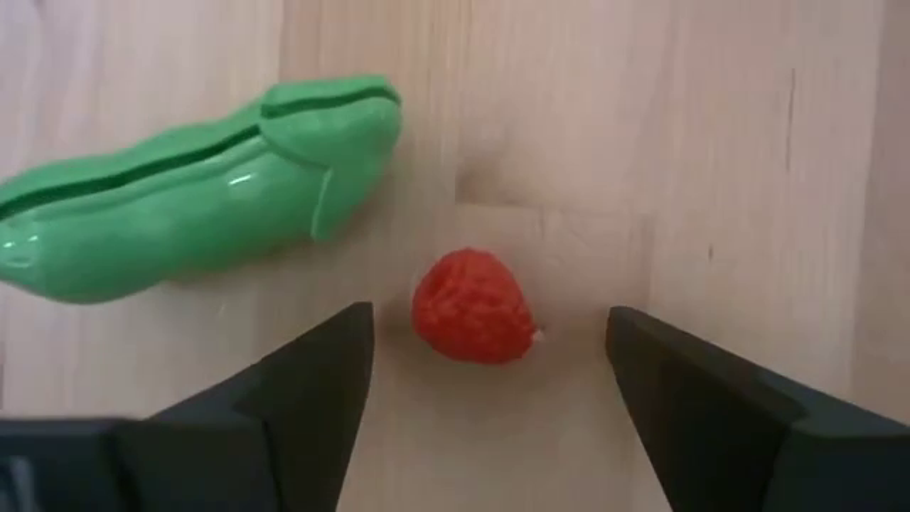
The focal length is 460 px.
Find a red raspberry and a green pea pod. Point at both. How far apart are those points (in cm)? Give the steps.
Red raspberry: at (472, 320), depth ~ 9.4 cm
Green pea pod: at (152, 212), depth ~ 9.0 cm
Difference in the image plane ~ 6.7 cm
Depth difference = 9.4 - 9.0 = 0.4 cm
Distance = sqrt(difference in the image plane**2 + depth difference**2) = sqrt(6.7**2 + 0.4**2) = 6.7 cm
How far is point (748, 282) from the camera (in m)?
0.108
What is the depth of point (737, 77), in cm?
11.1
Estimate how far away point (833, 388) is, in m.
0.105
